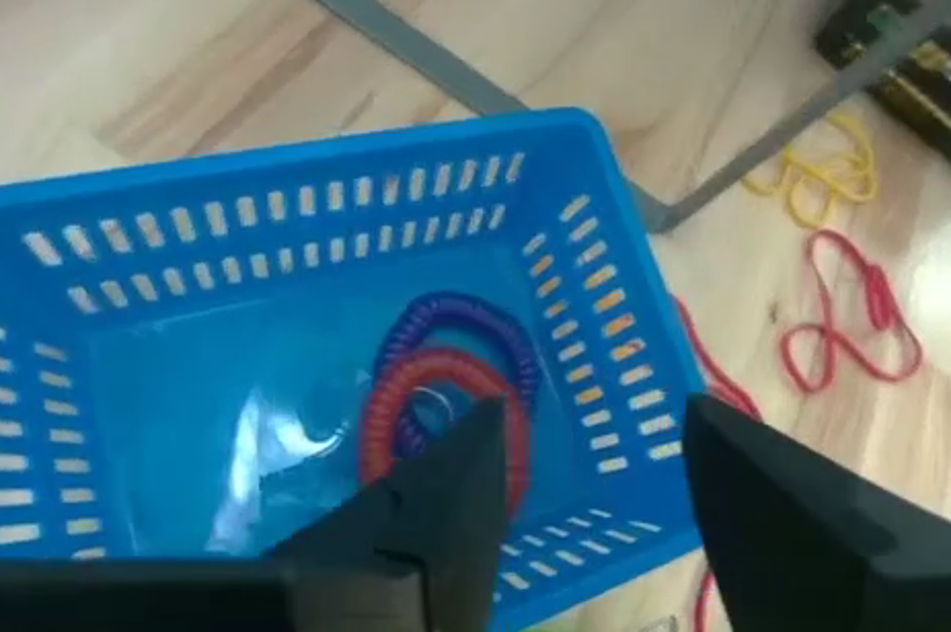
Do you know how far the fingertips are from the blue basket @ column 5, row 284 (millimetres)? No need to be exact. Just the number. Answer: 134
